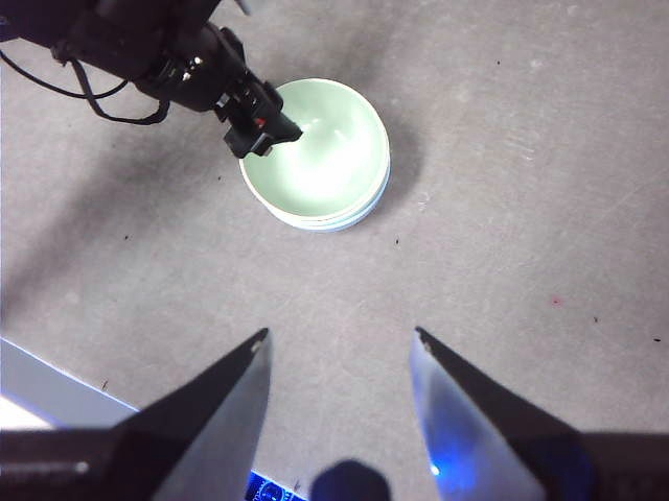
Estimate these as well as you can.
In the left-right direction, the stacked bowls at 318,157 is displaced from the claw by 2.5 centimetres to the left.
The estimated depth of the stacked bowls at 318,157 from the camera is 50.3 centimetres.
